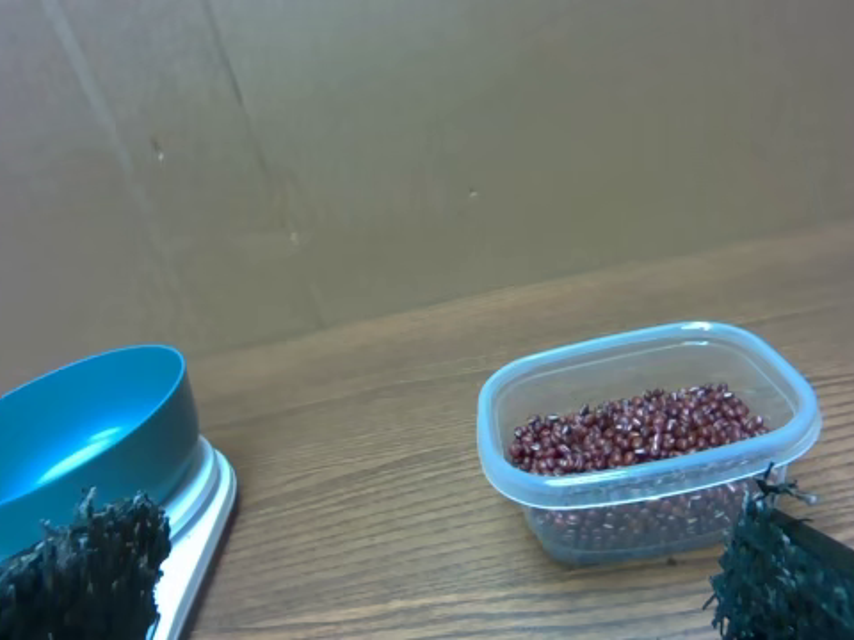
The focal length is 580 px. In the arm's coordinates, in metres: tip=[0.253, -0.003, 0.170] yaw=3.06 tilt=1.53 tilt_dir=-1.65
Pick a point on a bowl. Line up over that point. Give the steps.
Bowl: pixel (664, 504)
Spot straight below the gripper: below the image
Offset right in the image ~ 0.066 m
Offset up in the image ~ 0.125 m
Image right, in the arm's axes = (cos(yaw), sin(yaw)) = (cos(3.06), sin(3.06)) = (-0.997, 0.082)
Image up, in the arm's axes = (-sin(yaw), cos(yaw)) = (-0.082, -0.997)
Move = offset right * image right + offset up * image up = 0.066 * (-0.997, 0.082) + 0.125 * (-0.082, -0.997) = (-0.076, -0.119) m
Target = tip + move = (0.253, -0.003) + (-0.076, -0.119) = (0.177, -0.122) m
Length of the move = sqrt((-0.076)**2 + (-0.119)**2) = 0.141 m
Lined up before moving (within 0.02 m)? 0.141 >= 0.02, so no
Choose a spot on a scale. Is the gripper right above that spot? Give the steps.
Scale: pixel (198, 505)
Spot straight below the gripper: below the image
Offset right in the image ~ -0.201 m
Offset up in the image ~ 0.201 m
Image right, in the arm's axes = (cos(yaw), sin(yaw)) = (cos(3.06), sin(3.06)) = (-0.997, 0.082)
Image up, in the arm's axes = (-sin(yaw), cos(yaw)) = (-0.082, -0.997)
Move = offset right * image right + offset up * image up = -0.201 * (-0.997, 0.082) + 0.201 * (-0.082, -0.997) = (0.184, -0.217) m
Target = tip + move = (0.253, -0.003) + (0.184, -0.217) = (0.437, -0.220) m
Length of the move = sqrt(0.184**2 + (-0.217)**2) = 0.285 m
Lined up (within 0.02 m)? 0.285 >= 0.02, so no
